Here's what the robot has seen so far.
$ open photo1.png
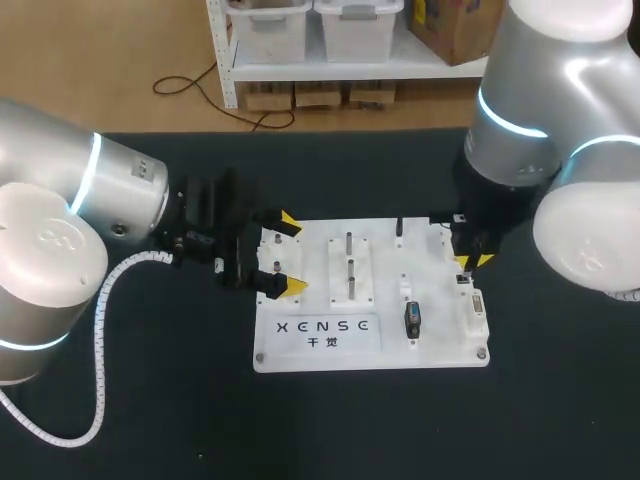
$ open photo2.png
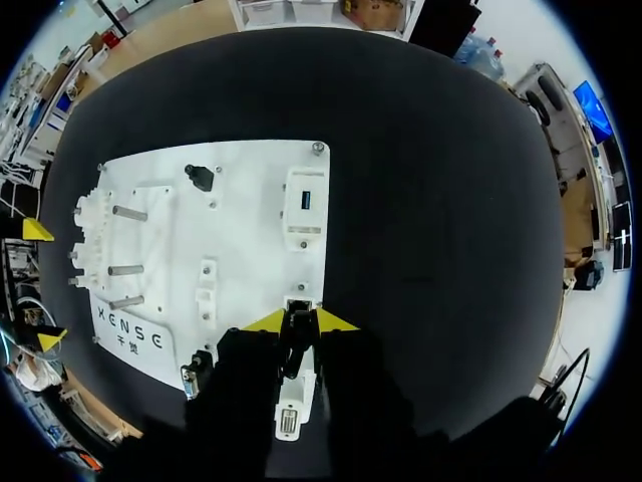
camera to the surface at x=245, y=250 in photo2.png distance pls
15.5 centimeters.
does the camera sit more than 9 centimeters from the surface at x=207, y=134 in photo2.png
yes
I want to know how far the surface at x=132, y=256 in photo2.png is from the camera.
Around 15.4 centimeters.
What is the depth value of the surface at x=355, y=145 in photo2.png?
It's about 17.0 centimeters away.
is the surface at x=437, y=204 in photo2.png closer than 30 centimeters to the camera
yes
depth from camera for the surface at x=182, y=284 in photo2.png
About 15.4 centimeters.
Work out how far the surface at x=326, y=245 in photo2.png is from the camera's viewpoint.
16.3 centimeters from the camera.
